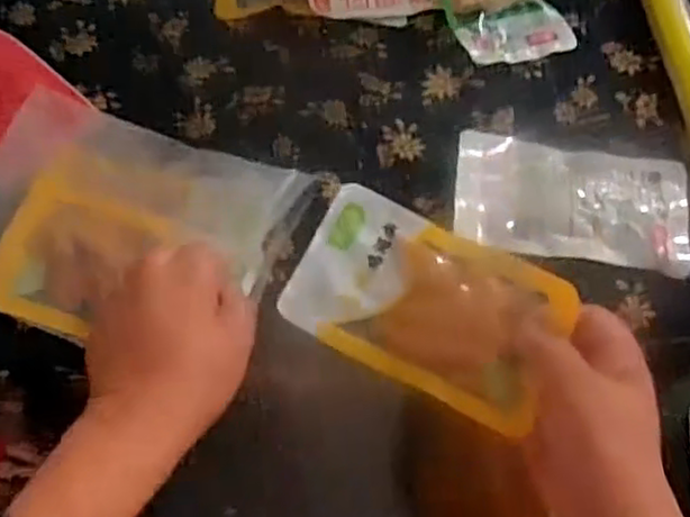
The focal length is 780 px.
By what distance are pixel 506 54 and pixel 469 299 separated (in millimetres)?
217

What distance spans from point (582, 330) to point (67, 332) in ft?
0.867

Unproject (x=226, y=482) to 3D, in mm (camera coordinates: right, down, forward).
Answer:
(-127, 240, 848)

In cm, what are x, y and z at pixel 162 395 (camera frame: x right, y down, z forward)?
(-8.0, 5.9, 34.2)

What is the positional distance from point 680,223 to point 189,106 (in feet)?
1.022

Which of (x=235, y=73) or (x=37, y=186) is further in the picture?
(x=235, y=73)

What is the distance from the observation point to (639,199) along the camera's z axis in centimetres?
46.0

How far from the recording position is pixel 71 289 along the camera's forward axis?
42.3 cm

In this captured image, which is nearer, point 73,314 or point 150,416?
point 150,416

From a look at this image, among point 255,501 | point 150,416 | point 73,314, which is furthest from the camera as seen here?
point 255,501

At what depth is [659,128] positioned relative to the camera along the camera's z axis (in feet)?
1.663

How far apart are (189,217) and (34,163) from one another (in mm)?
98

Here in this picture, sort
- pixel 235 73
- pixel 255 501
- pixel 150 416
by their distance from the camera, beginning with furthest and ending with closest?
pixel 255 501
pixel 235 73
pixel 150 416

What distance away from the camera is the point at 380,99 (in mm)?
516

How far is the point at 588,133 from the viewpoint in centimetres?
50.6

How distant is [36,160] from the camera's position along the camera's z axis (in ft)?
1.481

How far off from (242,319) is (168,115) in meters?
0.179

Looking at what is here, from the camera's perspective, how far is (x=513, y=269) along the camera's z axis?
0.391 metres

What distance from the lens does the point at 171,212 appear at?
0.445 m

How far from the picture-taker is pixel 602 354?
0.362 metres

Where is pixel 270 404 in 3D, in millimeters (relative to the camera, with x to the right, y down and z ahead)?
(-86, 166, 900)

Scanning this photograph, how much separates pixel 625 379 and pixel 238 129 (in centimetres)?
27.5

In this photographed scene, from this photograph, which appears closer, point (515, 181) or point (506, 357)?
point (506, 357)
